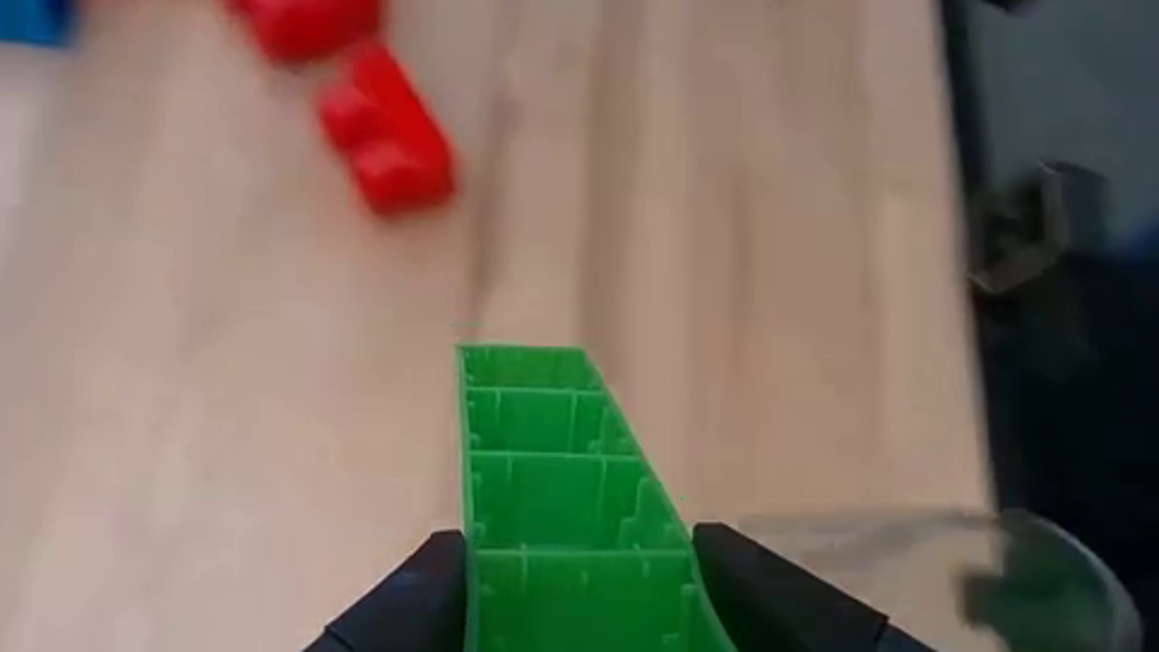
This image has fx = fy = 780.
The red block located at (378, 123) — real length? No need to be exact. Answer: Maybe 6cm.
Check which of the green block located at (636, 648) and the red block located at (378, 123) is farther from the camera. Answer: The red block, by depth.
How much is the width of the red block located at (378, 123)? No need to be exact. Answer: Something like 4cm.
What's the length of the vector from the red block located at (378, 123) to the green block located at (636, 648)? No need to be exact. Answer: roughly 28cm
